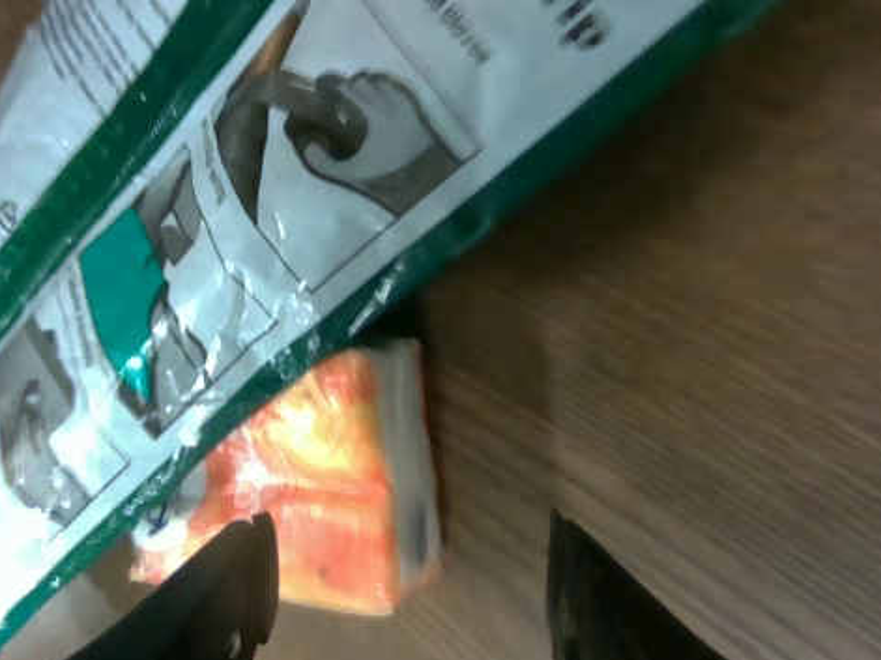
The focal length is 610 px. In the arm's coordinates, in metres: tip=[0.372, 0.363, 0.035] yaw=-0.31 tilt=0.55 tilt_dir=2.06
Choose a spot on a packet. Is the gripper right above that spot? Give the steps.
Packet: pixel (240, 159)
Going straight down, the gripper lands at: (472, 483)
Offset right in the image ≈ -0.036 m
Offset up in the image ≈ 0.066 m
Image right, in the arm's axes = (cos(yaw), sin(yaw)) = (cos(-0.31), sin(-0.31)) = (0.952, -0.305)
Image up, in the arm's axes = (-sin(yaw), cos(yaw)) = (0.305, 0.952)
Move = offset right × image right + offset up × image up = -0.036 × (0.952, -0.305) + 0.066 × (0.305, 0.952) = (-0.014, 0.074) m
Target = tip + move = (0.372, 0.363) + (-0.014, 0.074) = (0.358, 0.437) m
Length of the move = √((-0.014)² + 0.074²) = 0.075 m
Lined up (within 0.02 m)? 0.075 ≥ 0.02, so no
